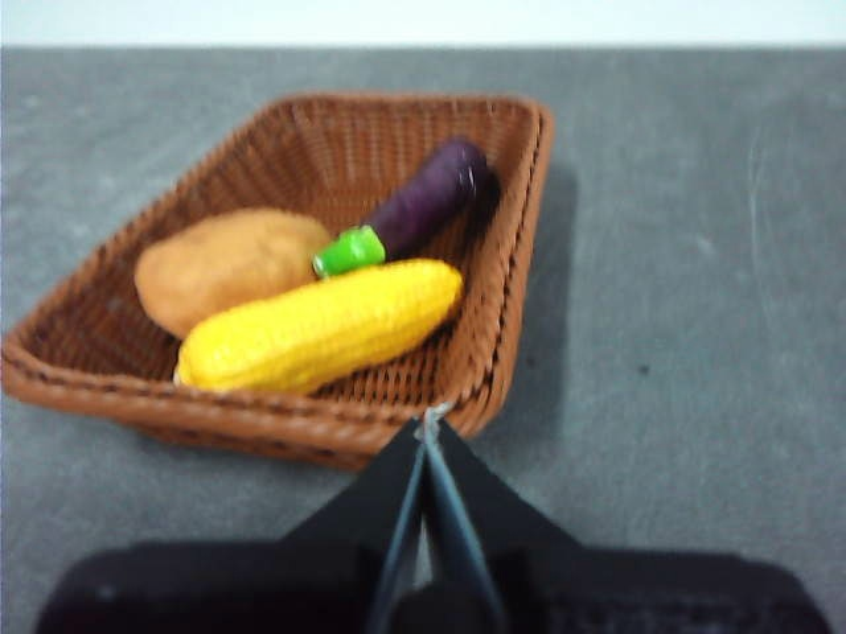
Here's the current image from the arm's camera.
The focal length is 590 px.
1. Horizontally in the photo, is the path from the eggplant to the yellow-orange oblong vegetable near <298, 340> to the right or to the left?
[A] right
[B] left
B
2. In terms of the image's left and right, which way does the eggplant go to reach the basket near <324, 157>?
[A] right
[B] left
B
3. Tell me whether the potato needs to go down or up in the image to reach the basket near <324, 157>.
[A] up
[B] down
A
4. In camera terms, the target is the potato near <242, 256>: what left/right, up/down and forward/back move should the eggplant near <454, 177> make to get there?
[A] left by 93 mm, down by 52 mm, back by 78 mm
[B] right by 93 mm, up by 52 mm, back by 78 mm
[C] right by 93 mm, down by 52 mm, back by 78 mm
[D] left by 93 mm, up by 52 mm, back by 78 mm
A
